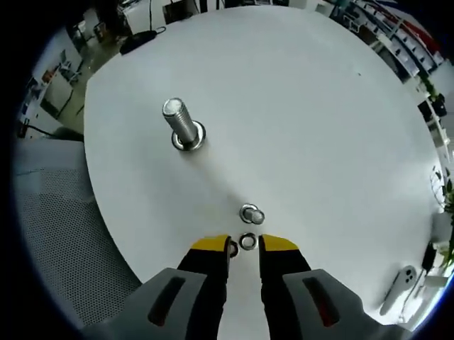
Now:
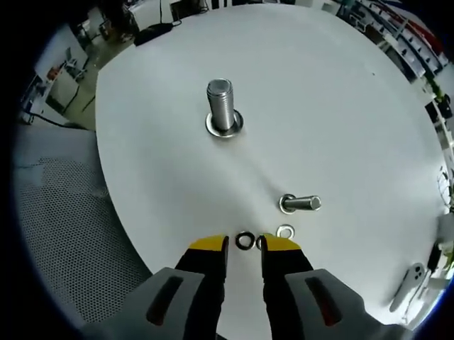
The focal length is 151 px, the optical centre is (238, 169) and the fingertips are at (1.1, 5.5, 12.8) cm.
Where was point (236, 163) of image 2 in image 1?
[203, 174]
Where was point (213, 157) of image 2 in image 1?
[180, 169]
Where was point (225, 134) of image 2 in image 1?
[190, 147]
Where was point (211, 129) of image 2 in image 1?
[176, 143]
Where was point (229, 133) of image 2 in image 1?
[193, 146]
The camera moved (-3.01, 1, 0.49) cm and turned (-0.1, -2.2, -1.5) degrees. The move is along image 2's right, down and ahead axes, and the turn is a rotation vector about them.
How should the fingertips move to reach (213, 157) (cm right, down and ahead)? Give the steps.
In image 1: (180, 169)
Lens distortion: too large to triangulate
Estimated depth: about 15.1 cm
Right of the camera = (x - centre x) * depth / focal length = (213 - 238) * 15.1 / 151 = -2.5 cm
Down from the camera = (y - centre y) * depth / focal length = (157 - 169) * 15.1 / 151 = -1.2 cm
From the fingertips = (right, down, depth) - fingertips = (-2.5, -1.2, 15.1) - (1.1, 5.5, 12.8) = (-3.6, -6.7, 2.3) cm
Is that point where the fingertips would close? no
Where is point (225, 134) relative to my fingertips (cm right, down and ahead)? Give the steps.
In image 1: (190, 147)
Lens distortion: too large to triangulate
Estimated depth: about 14.0 cm
Right of the camera = (x - centre x) * depth / focal length = (225 - 238) * 14.0 / 151 = -1.2 cm
Down from the camera = (y - centre y) * depth / focal length = (134 - 169) * 14.0 / 151 = -3.2 cm
From the fingertips = (right, down, depth) - fingertips = (-1.2, -3.2, 14.0) - (1.1, 5.5, 12.8) = (-2.3, -8.7, 1.2) cm
Is that point where the fingertips would close? no
